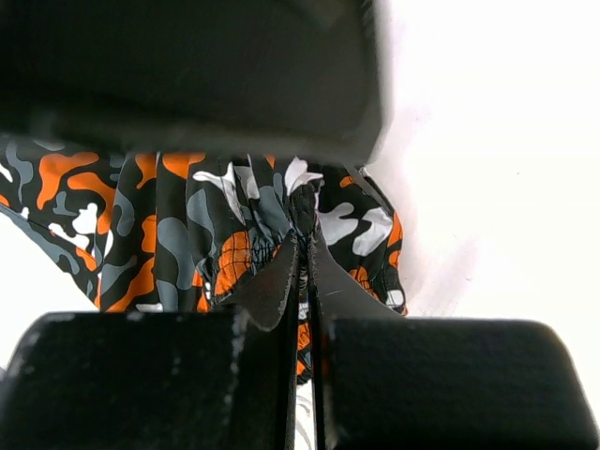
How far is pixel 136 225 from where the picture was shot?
247 mm

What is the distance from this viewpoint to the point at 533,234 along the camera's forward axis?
24.0cm

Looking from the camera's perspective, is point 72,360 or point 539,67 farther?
point 539,67

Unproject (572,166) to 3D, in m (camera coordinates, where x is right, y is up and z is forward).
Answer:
(0.174, 0.037, 0.247)

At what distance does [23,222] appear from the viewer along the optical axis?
0.277 metres

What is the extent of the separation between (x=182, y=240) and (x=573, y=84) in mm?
286

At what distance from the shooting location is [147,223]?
0.814ft

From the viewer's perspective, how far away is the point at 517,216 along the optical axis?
245 mm

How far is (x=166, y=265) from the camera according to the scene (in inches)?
9.18

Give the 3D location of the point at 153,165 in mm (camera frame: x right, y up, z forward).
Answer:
(-108, 39, 255)

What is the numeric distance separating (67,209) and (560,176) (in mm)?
339

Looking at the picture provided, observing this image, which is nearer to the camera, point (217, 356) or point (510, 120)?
point (217, 356)

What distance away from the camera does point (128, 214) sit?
0.247 meters

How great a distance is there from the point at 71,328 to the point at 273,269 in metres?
0.069

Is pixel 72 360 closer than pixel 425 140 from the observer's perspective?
Yes

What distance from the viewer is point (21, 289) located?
0.955 ft

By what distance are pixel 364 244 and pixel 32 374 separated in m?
0.205

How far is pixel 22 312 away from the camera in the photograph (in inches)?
11.26

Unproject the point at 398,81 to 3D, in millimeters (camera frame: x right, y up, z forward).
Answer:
(67, 106, 282)
